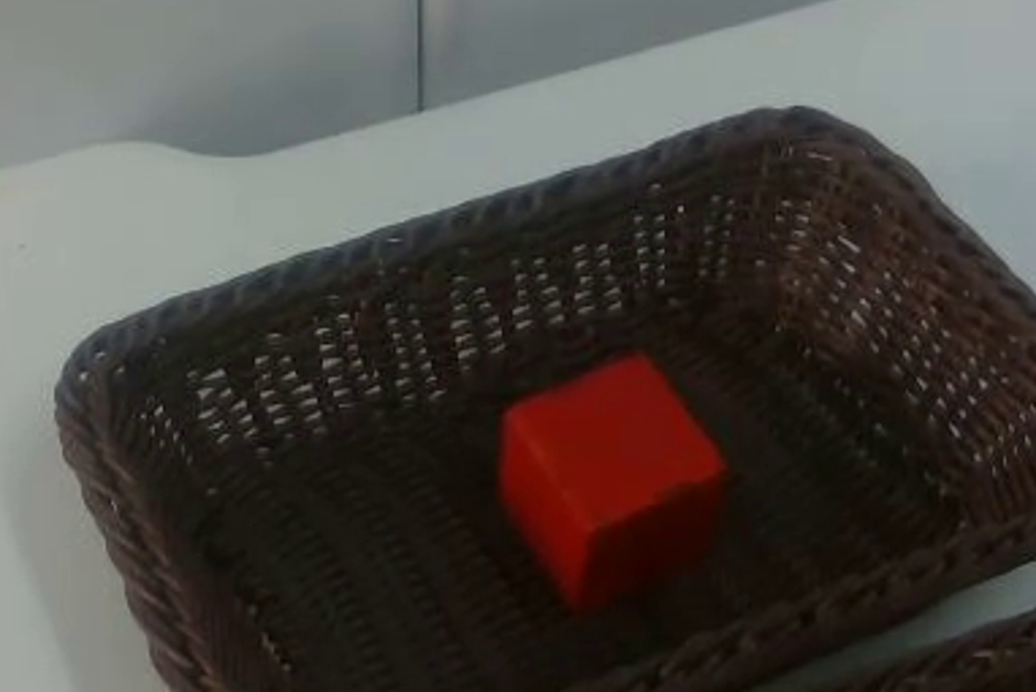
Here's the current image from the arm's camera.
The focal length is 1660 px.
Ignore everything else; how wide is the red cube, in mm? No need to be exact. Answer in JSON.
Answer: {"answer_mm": 65}
